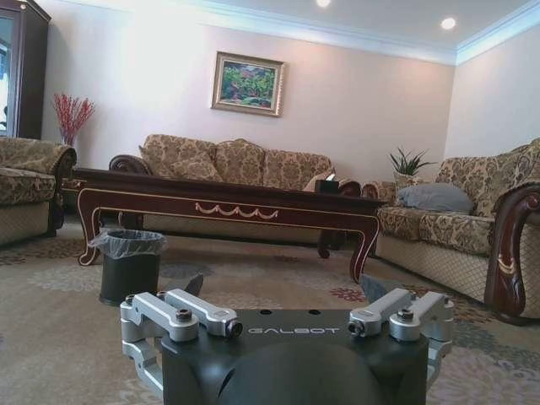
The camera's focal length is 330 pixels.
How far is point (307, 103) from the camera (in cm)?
391.4
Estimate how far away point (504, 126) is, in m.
3.35
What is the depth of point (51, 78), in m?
3.53
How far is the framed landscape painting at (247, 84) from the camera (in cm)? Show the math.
Real span ≈ 77.4 cm
Edge pixels: (214, 80), (281, 89)
Span in the image = sqrt((281 - 214)^2 + (89 - 80)^2) = 68 px
Depth = focal length * real span / span in the image = 330 * 77.4 / 68 = 375.6 cm
